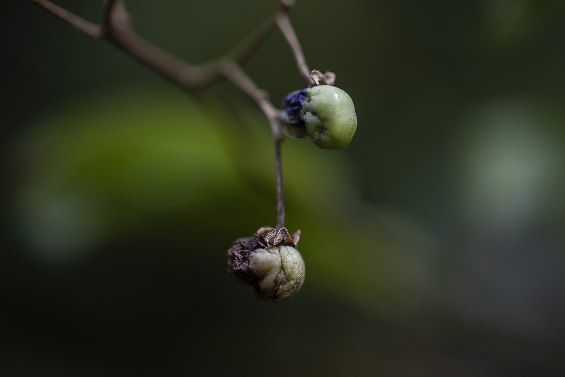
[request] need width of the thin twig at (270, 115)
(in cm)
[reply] Approx. 0.1 centimeters
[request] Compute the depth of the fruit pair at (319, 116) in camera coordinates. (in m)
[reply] Approx. 0.057 meters
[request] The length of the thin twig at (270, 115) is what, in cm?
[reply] Approx. 2.3 centimeters
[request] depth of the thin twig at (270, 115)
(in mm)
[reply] Approx. 69 millimeters
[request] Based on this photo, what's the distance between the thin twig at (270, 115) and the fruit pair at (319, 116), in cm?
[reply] Approx. 1.3 centimeters
